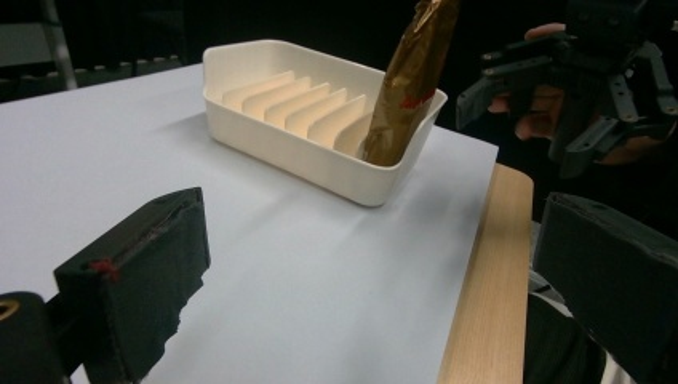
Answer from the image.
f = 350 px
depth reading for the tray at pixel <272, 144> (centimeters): 33.8
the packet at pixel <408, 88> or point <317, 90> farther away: point <317, 90>
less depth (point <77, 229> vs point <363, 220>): point <77, 229>
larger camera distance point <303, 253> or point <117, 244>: point <303, 253>
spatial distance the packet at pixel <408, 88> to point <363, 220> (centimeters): 12.0
